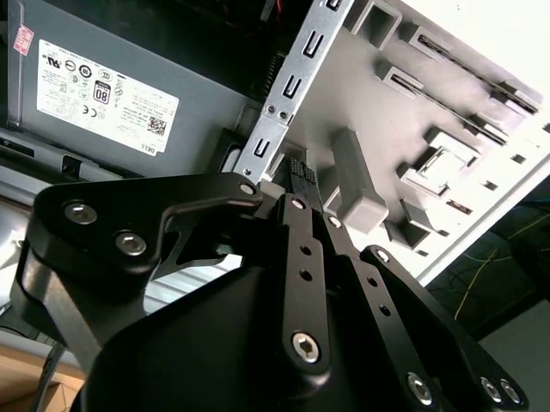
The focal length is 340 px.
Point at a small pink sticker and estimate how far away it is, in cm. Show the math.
Location: (26, 34)
Opposite edges: (19, 53), (27, 28)
Apparent size = sqrt((27 - 19)^2 + (53 - 28)^2) = 26 px
Physical size: about 1.4 cm
Distance = focal length * physical size / apparent size = 340 * 1.4 / 26 = 18.3 cm
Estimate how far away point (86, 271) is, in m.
0.068
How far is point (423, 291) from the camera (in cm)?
10.9
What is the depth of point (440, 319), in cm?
9.6
